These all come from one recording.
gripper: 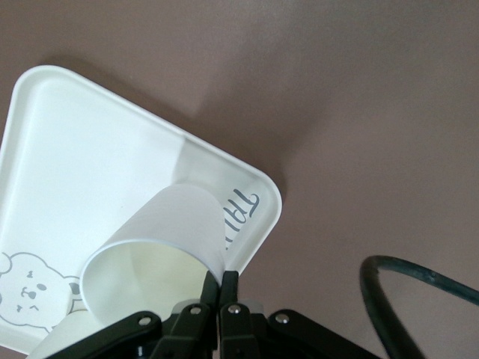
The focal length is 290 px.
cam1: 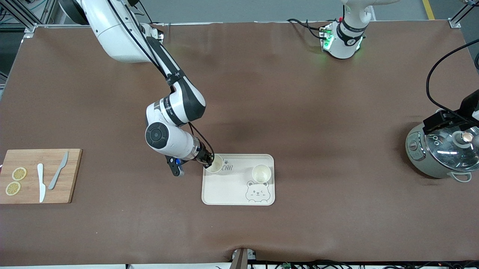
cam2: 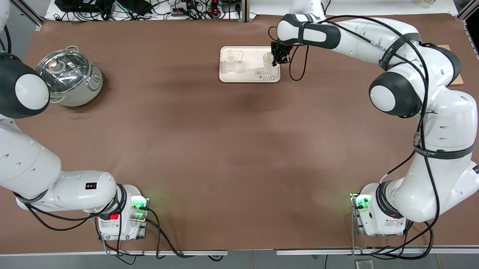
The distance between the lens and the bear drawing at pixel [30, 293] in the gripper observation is 11.6 inches.
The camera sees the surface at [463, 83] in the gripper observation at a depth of 8.2 inches.
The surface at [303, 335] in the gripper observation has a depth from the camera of 3.9 inches.
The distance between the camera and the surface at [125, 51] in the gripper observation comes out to 8.2 inches.
